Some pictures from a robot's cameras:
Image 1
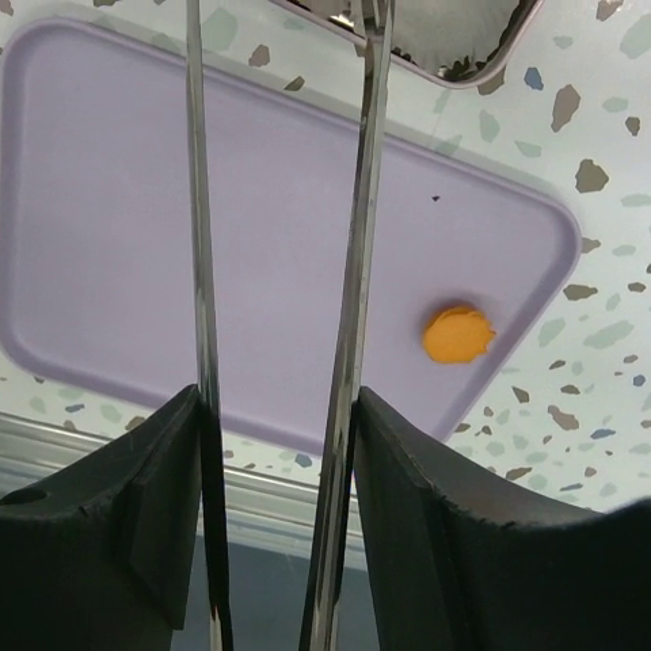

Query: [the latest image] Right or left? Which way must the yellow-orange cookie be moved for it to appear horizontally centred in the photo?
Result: Left.
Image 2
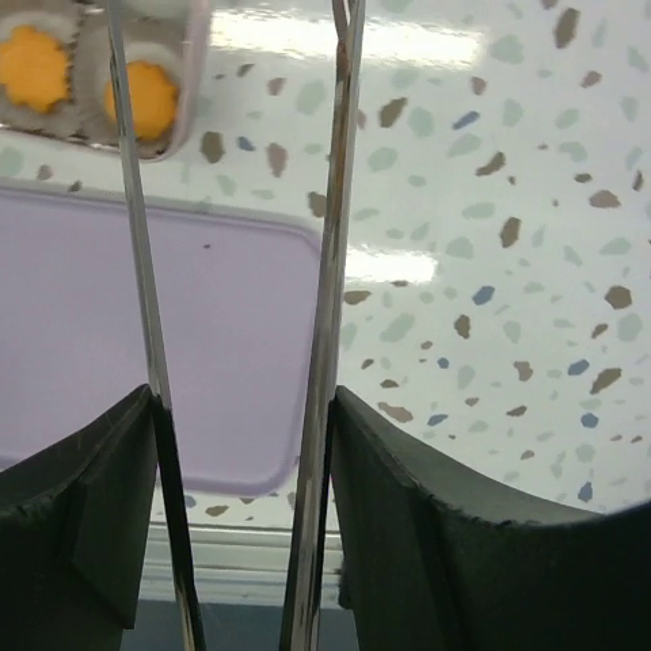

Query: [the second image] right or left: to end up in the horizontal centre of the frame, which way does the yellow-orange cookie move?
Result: Right.
